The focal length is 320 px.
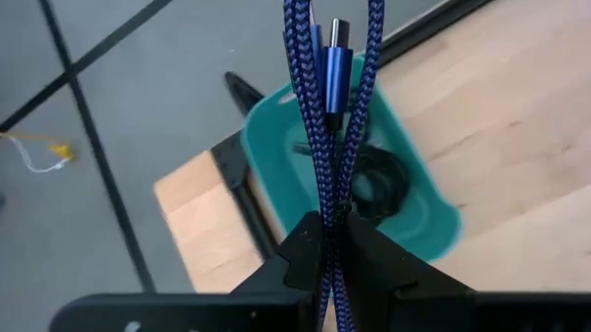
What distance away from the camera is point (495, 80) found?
1.051ft

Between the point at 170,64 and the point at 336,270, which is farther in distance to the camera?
the point at 170,64

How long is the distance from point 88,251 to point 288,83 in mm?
1550

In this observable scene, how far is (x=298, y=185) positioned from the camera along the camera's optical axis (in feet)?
1.198

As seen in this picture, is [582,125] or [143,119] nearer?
[582,125]

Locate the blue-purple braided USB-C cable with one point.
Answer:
(328, 120)

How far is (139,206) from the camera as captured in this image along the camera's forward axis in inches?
54.04

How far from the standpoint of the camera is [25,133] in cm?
160.9

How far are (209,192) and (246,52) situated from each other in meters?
0.982

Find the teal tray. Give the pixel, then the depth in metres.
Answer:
(276,160), 0.353 metres

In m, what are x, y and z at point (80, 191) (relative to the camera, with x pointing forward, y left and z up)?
(1.479, 1.005, -0.121)

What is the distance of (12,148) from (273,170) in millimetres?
1936

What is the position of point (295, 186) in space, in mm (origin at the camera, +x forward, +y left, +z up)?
(360, 0, -23)

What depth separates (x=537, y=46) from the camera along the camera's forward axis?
312 mm

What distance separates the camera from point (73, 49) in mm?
1546

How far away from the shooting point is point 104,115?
1.463 m

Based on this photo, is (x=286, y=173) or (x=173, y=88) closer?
(x=286, y=173)

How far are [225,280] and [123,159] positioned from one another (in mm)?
1235

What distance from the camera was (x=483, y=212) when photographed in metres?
0.314
